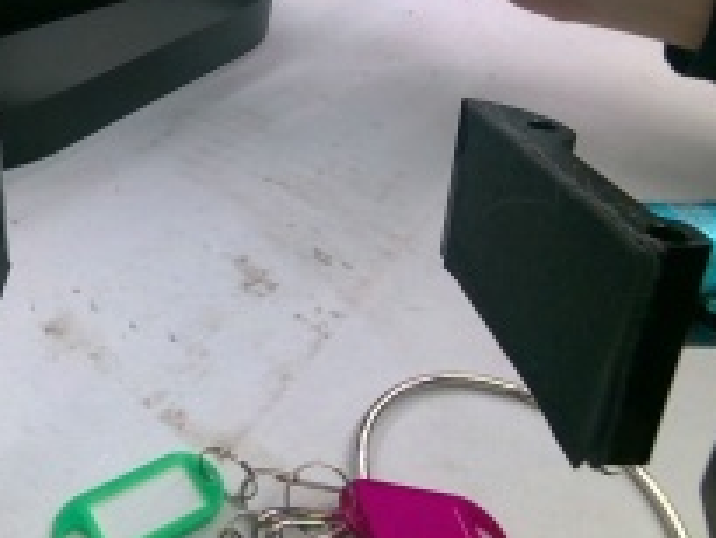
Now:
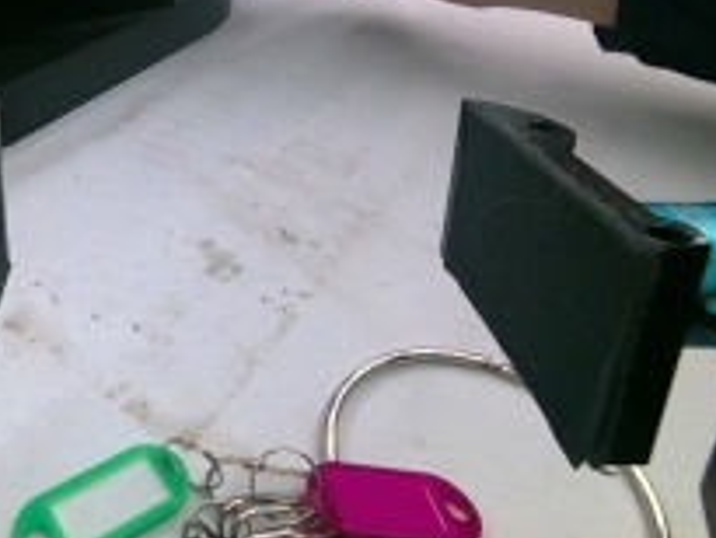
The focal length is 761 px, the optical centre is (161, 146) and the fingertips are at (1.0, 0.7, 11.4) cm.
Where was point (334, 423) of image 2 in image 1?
[366, 440]
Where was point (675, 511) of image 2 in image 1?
[693, 533]
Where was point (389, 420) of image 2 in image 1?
[420, 442]
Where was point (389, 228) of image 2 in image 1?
[421, 253]
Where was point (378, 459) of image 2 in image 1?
[410, 479]
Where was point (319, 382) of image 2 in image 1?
[352, 400]
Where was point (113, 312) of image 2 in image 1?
[150, 322]
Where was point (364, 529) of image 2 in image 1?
out of view
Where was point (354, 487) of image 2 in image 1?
[386, 505]
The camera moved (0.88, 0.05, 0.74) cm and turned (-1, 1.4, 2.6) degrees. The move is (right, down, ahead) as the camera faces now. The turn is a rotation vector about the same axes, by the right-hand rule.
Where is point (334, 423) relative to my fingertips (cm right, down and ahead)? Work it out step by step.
Same point in image 1: (366, 440)
Lens distortion: small
With the camera's turn undone = (366, 440) rotated by (1, -1.4, -2.6) degrees = (358, 414)
Disparity in x = 358 - 334 = 24 px
Pixels from centre = 358 - 161 = 197 px
Depth = (focal length * move right - pixels from centre * move ahead) / disparity = (761 * 0.88 - 197 * 0.74) / 24 = (669.68 - 145.78) / 24 = 523.9 / 24 = 21.8 cm
Right of the camera = (x - centre x) * depth / focal length = (334 - 161) * 21.8 / 761 = 5.0 cm
Down from the camera = (y - centre y) * depth / focal length = (423 - 146) * 21.8 / 761 = 7.9 cm
From the fingertips = (right, down, depth) - fingertips = (5.0, 7.9, 21.8) - (1.0, 0.7, 11.4) = (4.0, 7.2, 10.4) cm
If I closed now, would that point be between the fingertips? no
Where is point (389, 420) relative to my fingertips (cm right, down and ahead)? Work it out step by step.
Same point in image 1: (420, 442)
Lens distortion: small, but there's too little parallax to triangulate reliably
Estimated depth ~ 22.3 cm
Right of the camera = (x - centre x) * depth / focal length = (389 - 161) * 22.3 / 761 = 6.7 cm
Down from the camera = (y - centre y) * depth / focal length = (420 - 146) * 22.3 / 761 = 8.0 cm
From the fingertips = (right, down, depth) - fingertips = (6.7, 8.0, 22.3) - (1.0, 0.7, 11.4) = (5.7, 7.3, 10.9) cm
If I closed now, would that point be between the fingertips? no
